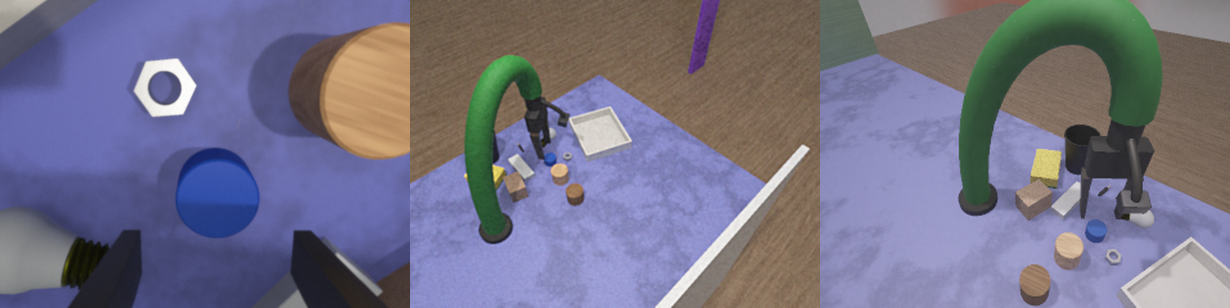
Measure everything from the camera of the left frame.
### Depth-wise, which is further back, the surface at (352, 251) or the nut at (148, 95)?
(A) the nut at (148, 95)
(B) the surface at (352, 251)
(B) the surface at (352, 251)

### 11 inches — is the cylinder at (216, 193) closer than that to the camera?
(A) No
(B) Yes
(B) Yes

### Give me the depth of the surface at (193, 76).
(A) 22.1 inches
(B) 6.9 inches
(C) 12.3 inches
(B) 6.9 inches

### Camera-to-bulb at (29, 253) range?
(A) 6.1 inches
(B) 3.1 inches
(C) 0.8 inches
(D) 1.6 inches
(A) 6.1 inches

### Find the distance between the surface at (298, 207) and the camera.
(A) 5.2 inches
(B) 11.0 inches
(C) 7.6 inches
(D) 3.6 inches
(C) 7.6 inches

